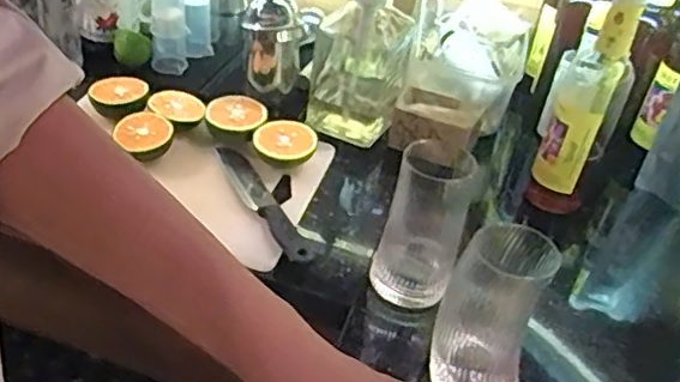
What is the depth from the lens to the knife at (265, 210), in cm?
77.3
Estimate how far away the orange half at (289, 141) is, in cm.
84.1
